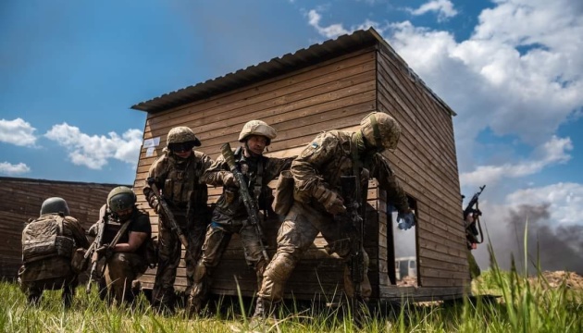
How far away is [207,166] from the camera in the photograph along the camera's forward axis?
5.50 meters

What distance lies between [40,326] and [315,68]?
5.13 meters

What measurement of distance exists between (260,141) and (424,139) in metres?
3.93

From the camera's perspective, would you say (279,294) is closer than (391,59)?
Yes

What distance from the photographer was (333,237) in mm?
4113

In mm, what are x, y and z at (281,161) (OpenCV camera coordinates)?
(-133, -70, 5004)

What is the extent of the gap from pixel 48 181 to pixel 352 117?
1231cm

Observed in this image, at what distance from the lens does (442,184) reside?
8.03 metres

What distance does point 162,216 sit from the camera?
17.7 feet

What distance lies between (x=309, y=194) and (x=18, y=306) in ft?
10.5

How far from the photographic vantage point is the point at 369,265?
190 inches

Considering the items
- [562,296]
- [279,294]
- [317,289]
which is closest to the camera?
[562,296]

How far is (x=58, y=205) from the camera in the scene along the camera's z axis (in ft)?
19.2

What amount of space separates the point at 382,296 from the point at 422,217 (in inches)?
86.2

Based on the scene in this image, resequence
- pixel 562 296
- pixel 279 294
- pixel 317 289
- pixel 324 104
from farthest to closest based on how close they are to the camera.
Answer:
pixel 324 104 > pixel 317 289 > pixel 279 294 > pixel 562 296

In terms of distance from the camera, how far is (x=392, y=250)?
19.7ft

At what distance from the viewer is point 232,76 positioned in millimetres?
7074

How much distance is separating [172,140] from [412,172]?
4056 millimetres

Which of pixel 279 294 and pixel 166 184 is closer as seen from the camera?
pixel 279 294

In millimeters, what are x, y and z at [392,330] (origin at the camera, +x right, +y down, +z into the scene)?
(704, 1141, 2537)

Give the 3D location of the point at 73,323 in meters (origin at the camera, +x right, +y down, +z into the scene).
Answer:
(-1.68, 1.21, 2.81)

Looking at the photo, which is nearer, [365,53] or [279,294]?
[279,294]

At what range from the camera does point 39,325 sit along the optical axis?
2.88 meters
